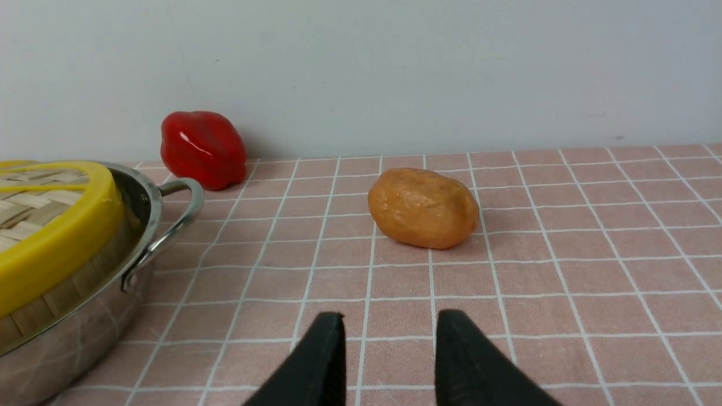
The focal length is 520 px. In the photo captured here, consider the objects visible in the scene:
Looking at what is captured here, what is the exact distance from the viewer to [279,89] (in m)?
0.56

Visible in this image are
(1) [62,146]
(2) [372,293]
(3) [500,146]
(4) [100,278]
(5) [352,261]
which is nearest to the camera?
(4) [100,278]

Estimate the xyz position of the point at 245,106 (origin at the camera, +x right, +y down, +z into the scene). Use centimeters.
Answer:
(-12.7, -10.6, 57.7)

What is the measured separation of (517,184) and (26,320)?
0.40 metres

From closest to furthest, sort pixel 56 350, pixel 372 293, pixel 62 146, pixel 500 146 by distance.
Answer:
1. pixel 56 350
2. pixel 372 293
3. pixel 500 146
4. pixel 62 146

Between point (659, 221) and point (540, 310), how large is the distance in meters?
0.15

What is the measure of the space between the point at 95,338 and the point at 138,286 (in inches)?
1.69

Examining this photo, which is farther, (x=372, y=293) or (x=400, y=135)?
(x=400, y=135)

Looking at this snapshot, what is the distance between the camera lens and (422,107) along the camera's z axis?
55.5 cm

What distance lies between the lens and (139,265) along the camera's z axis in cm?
32.5

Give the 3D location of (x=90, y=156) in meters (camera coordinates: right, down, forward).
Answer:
(-0.326, -0.056, 0.640)

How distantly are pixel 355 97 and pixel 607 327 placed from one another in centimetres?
33.9

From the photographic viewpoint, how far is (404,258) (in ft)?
1.35

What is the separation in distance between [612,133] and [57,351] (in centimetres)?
53.0

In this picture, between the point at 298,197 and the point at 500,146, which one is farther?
the point at 500,146

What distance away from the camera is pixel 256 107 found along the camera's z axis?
575 mm

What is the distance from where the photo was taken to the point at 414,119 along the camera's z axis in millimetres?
566

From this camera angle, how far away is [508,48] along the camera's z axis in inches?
20.10

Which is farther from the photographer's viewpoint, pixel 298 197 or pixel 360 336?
pixel 298 197

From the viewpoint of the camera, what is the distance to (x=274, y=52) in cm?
53.6

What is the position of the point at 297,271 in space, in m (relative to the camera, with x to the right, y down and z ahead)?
(-0.050, 0.054, 0.412)

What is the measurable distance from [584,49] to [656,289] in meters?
0.26

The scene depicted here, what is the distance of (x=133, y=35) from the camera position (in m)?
0.54
